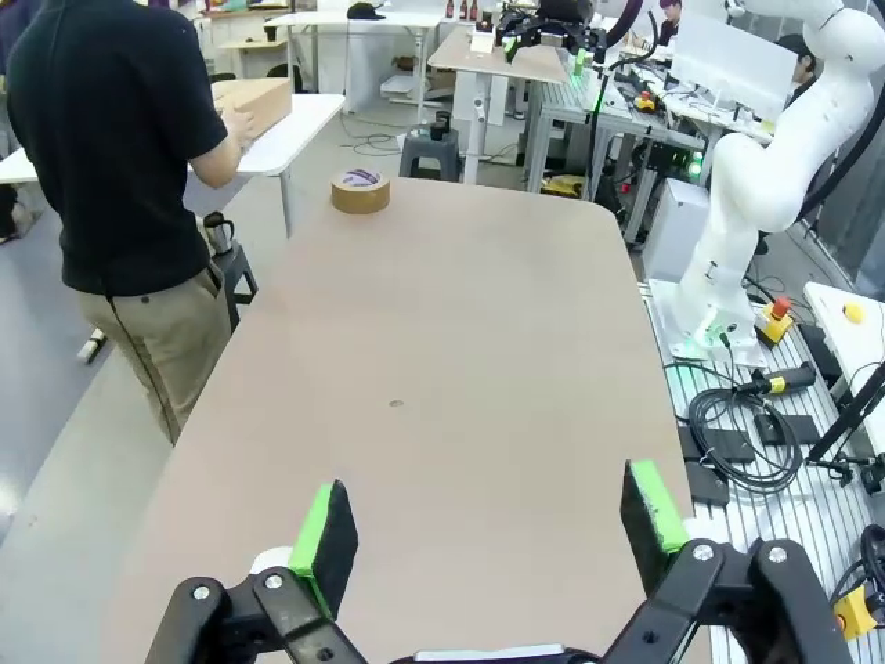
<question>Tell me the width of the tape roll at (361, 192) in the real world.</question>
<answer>Roughly 105 millimetres.</answer>
